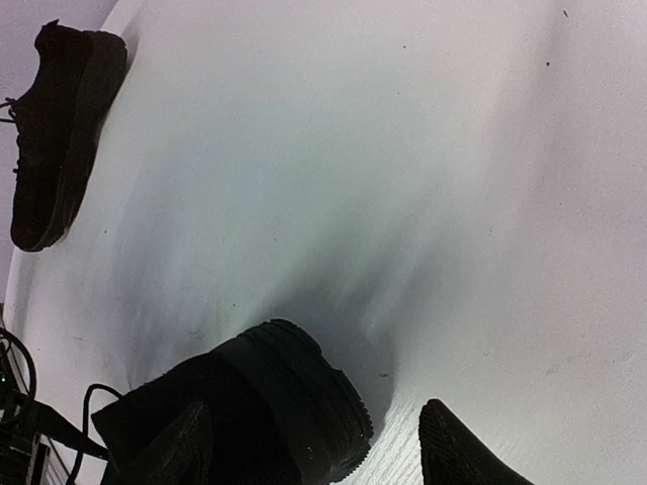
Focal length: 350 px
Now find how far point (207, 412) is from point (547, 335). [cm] 14.2 centimetres
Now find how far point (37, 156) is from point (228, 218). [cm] 26.9 centimetres
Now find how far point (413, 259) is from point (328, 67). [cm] 13.3 centimetres
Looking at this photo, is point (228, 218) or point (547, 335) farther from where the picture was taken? point (228, 218)
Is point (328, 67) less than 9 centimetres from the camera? no
